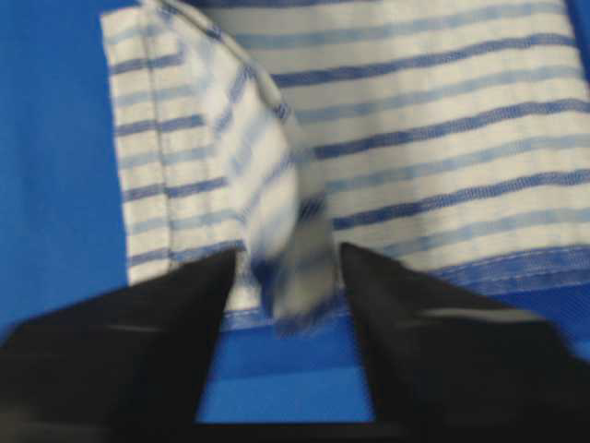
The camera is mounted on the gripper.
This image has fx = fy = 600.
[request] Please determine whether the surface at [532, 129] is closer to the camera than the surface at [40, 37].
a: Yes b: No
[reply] a
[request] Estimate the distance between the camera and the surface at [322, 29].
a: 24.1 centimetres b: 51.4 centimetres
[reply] a
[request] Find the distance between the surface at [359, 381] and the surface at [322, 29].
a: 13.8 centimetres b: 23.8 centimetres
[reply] a
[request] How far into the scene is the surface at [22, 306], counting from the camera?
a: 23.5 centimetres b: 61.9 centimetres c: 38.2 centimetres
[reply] a
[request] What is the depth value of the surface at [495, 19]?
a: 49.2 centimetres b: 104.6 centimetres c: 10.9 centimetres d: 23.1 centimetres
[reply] d
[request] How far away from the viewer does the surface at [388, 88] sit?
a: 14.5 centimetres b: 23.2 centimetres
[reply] b
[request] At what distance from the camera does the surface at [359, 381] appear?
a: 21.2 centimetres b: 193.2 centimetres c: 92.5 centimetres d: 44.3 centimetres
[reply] a
